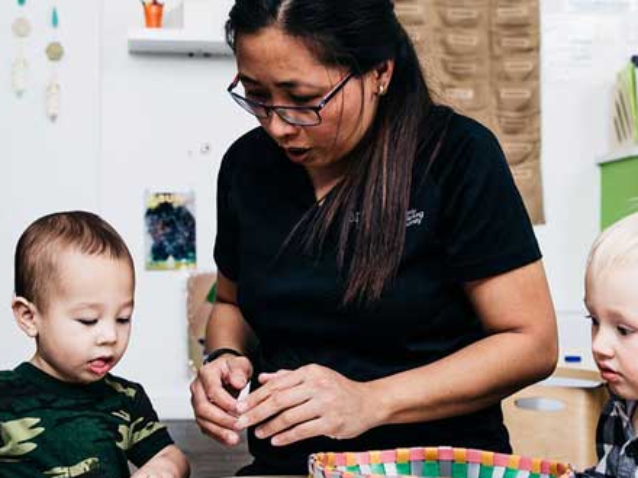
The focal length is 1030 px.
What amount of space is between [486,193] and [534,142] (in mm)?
3098

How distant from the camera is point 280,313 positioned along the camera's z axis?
1.25 meters

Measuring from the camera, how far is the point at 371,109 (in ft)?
4.08

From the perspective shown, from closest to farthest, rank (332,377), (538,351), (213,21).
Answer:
(332,377), (538,351), (213,21)

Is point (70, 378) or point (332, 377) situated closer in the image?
point (332, 377)

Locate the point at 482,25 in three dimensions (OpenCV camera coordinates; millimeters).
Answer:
(660, -866, 4180)

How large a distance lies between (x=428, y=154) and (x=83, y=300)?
0.45 metres

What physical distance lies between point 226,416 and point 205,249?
2.97 meters

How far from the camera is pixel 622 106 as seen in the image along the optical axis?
13.4 feet

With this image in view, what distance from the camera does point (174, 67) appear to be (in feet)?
13.2

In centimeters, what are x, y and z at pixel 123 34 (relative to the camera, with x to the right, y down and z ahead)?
(-76, -80, 400)

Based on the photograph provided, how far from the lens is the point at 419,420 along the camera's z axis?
3.62ft

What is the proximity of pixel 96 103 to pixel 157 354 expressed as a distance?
1.00 meters

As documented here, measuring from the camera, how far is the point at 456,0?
4.16 m

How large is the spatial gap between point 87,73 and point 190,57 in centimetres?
40

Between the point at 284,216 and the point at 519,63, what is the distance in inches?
123

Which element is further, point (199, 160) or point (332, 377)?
point (199, 160)

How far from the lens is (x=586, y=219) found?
4247 millimetres

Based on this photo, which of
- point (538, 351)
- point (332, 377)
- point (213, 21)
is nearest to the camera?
point (332, 377)

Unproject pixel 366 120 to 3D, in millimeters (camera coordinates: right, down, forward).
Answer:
(57, -142, 1240)

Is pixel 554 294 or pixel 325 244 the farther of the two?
pixel 554 294

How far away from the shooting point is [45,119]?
12.9ft

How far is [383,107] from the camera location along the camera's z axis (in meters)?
1.26
